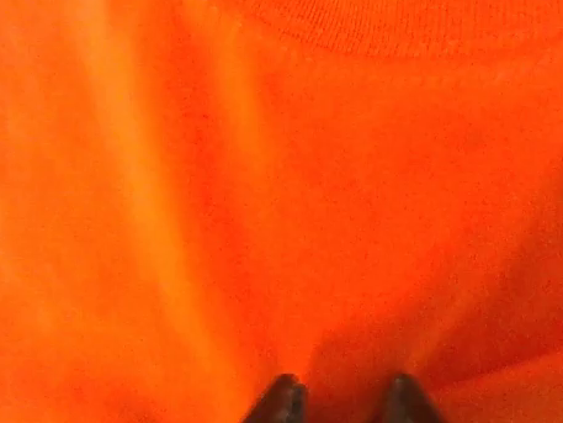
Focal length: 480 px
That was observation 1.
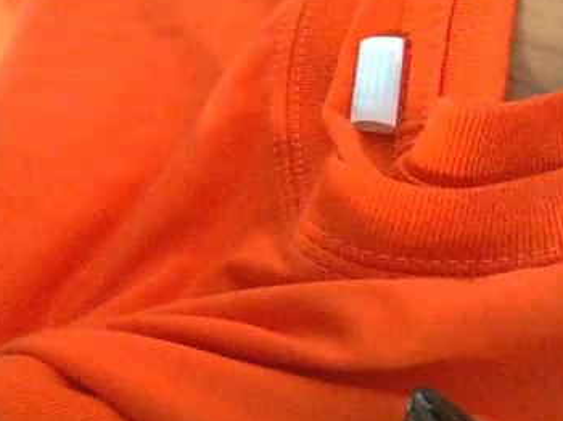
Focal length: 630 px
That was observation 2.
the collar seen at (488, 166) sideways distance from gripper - right by 6.2 cm
